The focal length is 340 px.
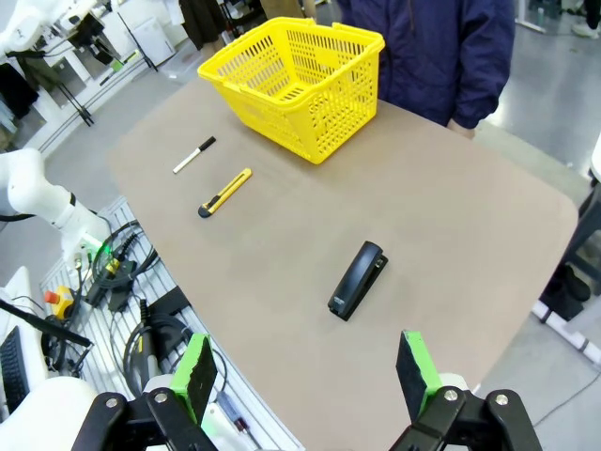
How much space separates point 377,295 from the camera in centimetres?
50.5

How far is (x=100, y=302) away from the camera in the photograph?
33.77 inches

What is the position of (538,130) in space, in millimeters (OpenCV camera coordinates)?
(1447, -631, 1649)

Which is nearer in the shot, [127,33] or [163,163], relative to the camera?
[163,163]

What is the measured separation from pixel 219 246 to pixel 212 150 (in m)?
0.292

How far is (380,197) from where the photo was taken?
0.596m

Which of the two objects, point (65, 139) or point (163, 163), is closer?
point (163, 163)

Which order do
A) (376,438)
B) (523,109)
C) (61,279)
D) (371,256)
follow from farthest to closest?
1. (523,109)
2. (61,279)
3. (371,256)
4. (376,438)

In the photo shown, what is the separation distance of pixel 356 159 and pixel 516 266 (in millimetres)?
363

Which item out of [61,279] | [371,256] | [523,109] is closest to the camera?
[371,256]

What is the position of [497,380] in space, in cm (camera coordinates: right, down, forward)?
(76.8, 57.1, 109.0)

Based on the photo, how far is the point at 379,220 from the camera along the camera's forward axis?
0.572m

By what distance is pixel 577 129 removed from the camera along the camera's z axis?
62.01 inches

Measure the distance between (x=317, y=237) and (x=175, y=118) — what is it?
670 millimetres

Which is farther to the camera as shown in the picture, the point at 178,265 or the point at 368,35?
the point at 178,265

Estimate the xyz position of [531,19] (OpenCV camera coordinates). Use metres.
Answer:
(2.201, -2.051, 2.233)

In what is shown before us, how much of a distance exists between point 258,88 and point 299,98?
35.0 centimetres

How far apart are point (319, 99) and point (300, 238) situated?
242 millimetres

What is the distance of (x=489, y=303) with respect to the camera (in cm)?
44.3

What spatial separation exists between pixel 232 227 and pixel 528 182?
22.50 inches

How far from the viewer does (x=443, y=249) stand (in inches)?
20.08

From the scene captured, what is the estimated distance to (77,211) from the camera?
34.99 inches

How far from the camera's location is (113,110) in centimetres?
351.0
